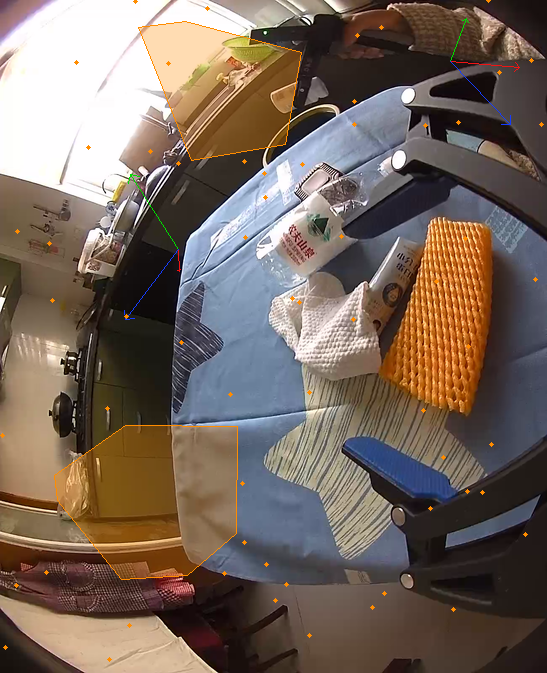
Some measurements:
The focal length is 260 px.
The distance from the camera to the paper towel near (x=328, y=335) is 20cm.
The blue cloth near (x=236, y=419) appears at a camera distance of 32cm.
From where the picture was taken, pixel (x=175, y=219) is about 98cm away.
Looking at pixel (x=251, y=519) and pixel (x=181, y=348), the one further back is pixel (x=181, y=348).
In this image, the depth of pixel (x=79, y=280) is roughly 164cm.
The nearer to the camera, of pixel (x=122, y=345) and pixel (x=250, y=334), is pixel (x=250, y=334).
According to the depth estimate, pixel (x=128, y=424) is 143cm from the camera.
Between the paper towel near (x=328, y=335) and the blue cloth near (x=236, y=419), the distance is 18cm.
